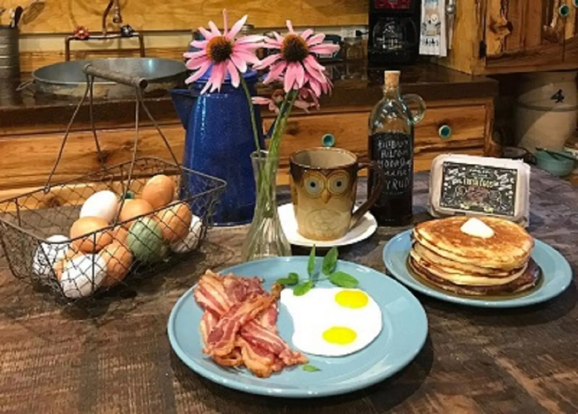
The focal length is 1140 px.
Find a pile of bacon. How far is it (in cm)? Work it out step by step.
Location: (242, 324)
Edge pixels: (204, 275), (278, 370)
Size in pixels = sqrt((278 - 204)^2 + (370 - 275)^2) = 120 px
Real size: about 13.6 cm
Depth = focal length * real size / size in pixels = 1140 * 13.6 / 120 = 129.2 cm
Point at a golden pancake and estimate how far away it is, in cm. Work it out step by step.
Location: (481, 291)
Edge pixels: (410, 269), (537, 284)
Size in pixels = sqrt((537 - 410)^2 + (284 - 269)^2) = 128 px
Real size: about 15.6 cm
Depth = focal length * real size / size in pixels = 1140 * 15.6 / 128 = 138.9 cm
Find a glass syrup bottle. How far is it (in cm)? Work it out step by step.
Location: (394, 151)
Edge pixels: (392, 225), (395, 70)
Size in pixels = sqrt((395 - 392)^2 + (225 - 70)^2) = 155 px
Real size: about 21.9 cm
Depth = focal length * real size / size in pixels = 1140 * 21.9 / 155 = 161.1 cm
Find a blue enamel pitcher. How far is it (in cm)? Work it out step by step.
Location: (222, 142)
Edge pixels: (207, 73), (239, 224)
Size in pixels = sqrt((239 - 207)^2 + (224 - 73)^2) = 154 px
Real size: about 22.3 cm
Depth = focal length * real size / size in pixels = 1140 * 22.3 / 154 = 165.1 cm
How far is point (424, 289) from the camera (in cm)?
138.3
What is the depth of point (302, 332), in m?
1.30
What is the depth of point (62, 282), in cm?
135.2
